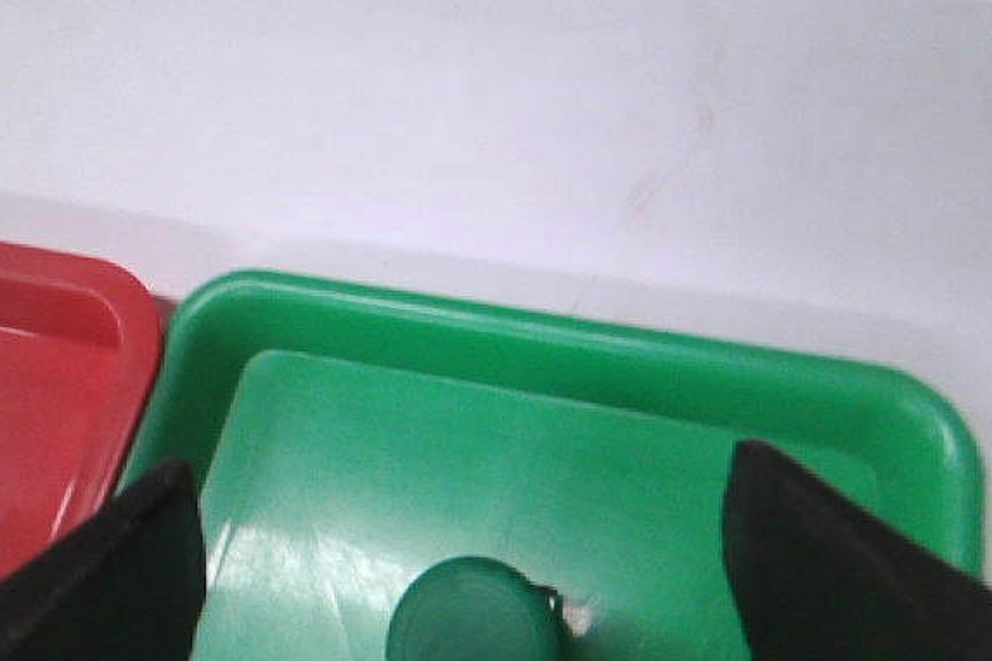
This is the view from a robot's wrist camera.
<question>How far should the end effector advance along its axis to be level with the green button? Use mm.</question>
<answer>48</answer>
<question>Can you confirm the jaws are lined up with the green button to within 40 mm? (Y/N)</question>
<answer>N</answer>
